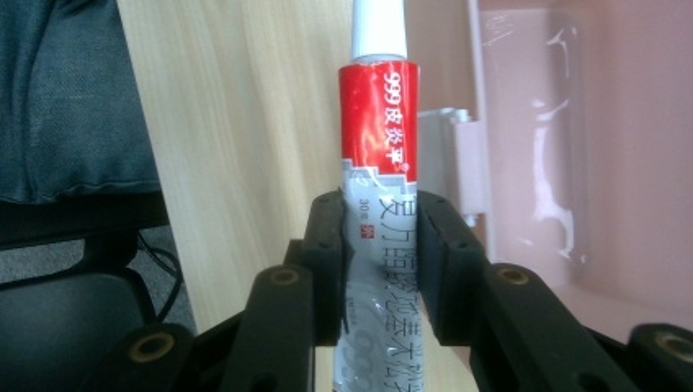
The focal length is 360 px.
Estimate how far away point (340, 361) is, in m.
0.091
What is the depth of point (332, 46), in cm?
23.8
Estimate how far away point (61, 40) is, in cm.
25.2
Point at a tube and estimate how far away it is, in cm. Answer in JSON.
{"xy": [378, 353], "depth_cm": 8.3}
